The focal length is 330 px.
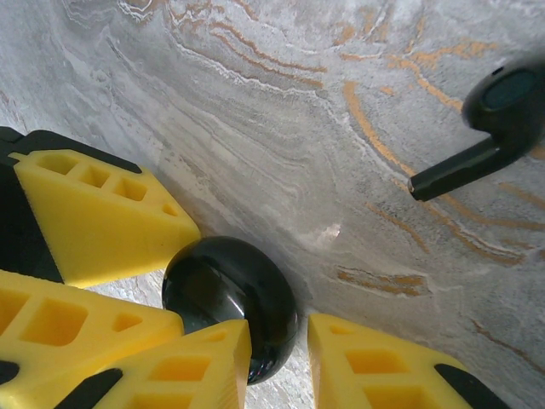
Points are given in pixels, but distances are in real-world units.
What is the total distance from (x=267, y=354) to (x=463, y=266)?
5.8 centimetres

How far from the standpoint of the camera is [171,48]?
0.11 m

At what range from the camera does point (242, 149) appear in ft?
0.34

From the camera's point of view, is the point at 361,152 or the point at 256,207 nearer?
the point at 361,152

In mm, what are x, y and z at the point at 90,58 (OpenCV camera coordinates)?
(-82, -66, 148)

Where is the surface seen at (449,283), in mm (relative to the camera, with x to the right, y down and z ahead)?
(40, 18, 75)

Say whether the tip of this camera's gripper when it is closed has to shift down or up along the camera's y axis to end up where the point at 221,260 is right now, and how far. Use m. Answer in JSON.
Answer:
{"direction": "up", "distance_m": 0.019}

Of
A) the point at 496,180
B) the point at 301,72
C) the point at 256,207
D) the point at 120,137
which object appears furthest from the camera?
the point at 120,137

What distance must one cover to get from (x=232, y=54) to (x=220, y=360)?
8.2 centimetres

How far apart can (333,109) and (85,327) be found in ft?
0.26

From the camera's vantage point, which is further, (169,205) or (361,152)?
(169,205)

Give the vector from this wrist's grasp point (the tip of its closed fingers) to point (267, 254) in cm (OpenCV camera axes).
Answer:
(-0.3, -1.9, 1.5)

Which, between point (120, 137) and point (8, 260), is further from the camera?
point (120, 137)

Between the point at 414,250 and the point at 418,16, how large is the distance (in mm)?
50

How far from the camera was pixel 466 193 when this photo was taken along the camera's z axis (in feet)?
0.23

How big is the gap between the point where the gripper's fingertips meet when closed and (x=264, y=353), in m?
0.009

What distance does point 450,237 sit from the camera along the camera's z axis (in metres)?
0.07

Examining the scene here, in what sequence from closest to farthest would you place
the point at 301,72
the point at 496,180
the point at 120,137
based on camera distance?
the point at 496,180 → the point at 301,72 → the point at 120,137

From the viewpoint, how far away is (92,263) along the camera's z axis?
11.9 cm

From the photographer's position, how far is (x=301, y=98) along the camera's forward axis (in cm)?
8.7

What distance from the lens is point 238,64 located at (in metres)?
0.10

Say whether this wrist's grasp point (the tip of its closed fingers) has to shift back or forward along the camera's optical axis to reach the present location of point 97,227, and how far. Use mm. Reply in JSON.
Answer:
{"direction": "forward", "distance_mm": 19}

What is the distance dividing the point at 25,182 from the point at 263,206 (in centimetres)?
7.3

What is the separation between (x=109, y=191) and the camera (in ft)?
0.37

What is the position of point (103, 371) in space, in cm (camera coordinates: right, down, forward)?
(-3.3, 3.2, 6.3)

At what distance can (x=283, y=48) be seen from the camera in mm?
87
